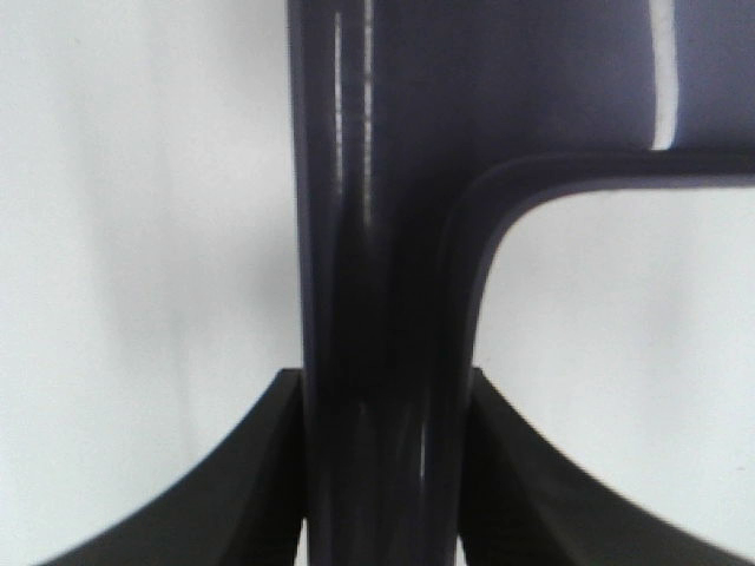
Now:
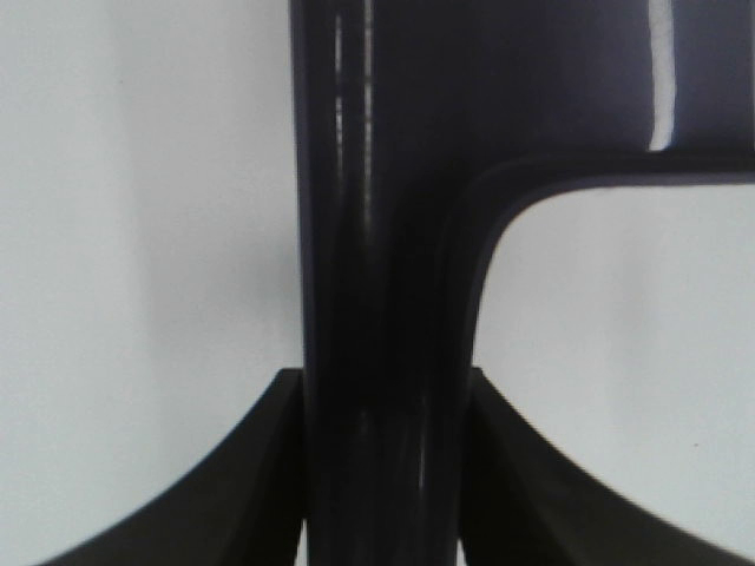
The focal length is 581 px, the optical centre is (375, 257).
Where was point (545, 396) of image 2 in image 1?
[573, 413]
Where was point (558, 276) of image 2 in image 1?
[594, 278]
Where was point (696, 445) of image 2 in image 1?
[739, 466]
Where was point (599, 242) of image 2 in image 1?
[645, 239]
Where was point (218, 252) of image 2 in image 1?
[195, 248]
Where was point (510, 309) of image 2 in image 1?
[536, 316]
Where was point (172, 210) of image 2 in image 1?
[139, 197]
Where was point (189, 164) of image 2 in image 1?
[158, 142]
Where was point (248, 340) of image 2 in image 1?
[231, 348]
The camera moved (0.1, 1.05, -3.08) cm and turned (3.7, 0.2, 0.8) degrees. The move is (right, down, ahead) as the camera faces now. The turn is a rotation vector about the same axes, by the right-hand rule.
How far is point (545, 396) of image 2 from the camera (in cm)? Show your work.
Match in image 1: (573, 413)
Lens distortion: small
Without the rotation = (573, 413) rotated by (-3.7, -0.2, -0.8) degrees = (577, 451)
Parallax in y = 451 - 396 = 55 px
Pixels from centre = 451 - 257 = 194 px
Depth = (focal length * move down - pixels from centre * move ahead) / parallax = (581 * 1.05 - 194 * (-3.08)) / 55 = (610.05 - (-597.52)) / 55 = 1207.57 / 55 = 22.0 cm
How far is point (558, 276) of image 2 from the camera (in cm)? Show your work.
Match in image 1: (594, 278)
Lens distortion: small
Without the rotation = (594, 278) rotated by (-3.7, -0.2, -0.8) degrees = (593, 313)
Parallax in y = 313 - 276 = 37 px
Pixels from centre = 313 - 257 = 56 px
Depth = (focal length * move down - pixels from centre * move ahead) / parallax = (581 * 1.05 - 56 * (-3.08)) / 37 = (610.05 - (-172.48)) / 37 = 782.53 / 37 = 21.1 cm
